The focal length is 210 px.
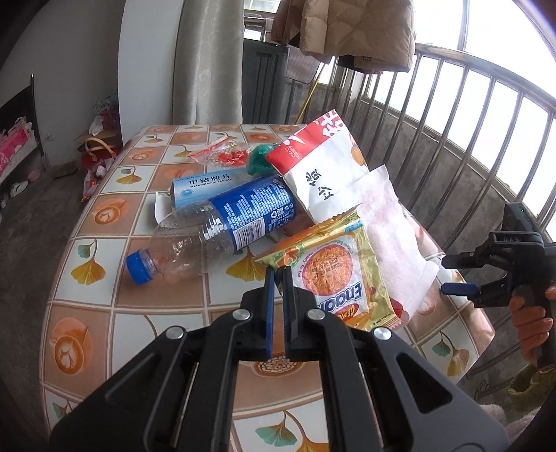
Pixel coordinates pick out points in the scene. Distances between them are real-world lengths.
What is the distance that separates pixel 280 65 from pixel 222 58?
0.288 m

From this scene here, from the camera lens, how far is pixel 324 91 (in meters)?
1.559

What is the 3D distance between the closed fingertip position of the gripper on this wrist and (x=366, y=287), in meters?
0.063

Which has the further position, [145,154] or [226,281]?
[145,154]

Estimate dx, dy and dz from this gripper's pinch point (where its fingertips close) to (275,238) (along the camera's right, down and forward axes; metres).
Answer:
(-0.004, -0.015, 0.130)

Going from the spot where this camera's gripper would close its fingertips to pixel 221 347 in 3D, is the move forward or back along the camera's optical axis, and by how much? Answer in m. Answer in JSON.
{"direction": "back", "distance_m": 0.073}

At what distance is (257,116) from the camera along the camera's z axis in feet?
3.308

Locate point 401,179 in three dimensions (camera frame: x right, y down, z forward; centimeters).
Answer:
(68.8, -23.9, 104.8)

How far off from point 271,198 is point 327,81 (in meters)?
1.774

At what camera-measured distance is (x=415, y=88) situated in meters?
0.800

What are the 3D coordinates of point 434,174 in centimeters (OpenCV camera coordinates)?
(78.1, -24.4, 85.3)

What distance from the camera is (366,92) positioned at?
1217mm

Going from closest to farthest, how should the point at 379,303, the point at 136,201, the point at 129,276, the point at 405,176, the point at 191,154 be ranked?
the point at 379,303
the point at 129,276
the point at 136,201
the point at 191,154
the point at 405,176

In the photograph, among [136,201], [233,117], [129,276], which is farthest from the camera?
[233,117]

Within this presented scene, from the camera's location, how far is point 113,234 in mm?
216

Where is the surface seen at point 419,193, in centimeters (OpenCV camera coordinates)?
(70.7, -14.6, 90.7)

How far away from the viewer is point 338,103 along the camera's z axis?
1.523 m

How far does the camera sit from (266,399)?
12.5 cm

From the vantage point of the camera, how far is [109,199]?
264mm

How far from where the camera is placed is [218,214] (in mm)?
186

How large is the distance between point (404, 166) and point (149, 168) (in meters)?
1.130

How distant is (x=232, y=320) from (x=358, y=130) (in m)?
1.567

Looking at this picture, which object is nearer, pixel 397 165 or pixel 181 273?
pixel 181 273

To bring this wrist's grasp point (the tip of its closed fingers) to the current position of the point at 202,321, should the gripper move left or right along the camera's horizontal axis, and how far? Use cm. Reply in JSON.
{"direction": "left", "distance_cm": 6.9}

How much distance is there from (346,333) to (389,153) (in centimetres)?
127.6

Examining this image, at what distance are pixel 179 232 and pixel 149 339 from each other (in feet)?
0.337

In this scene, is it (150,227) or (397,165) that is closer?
(150,227)
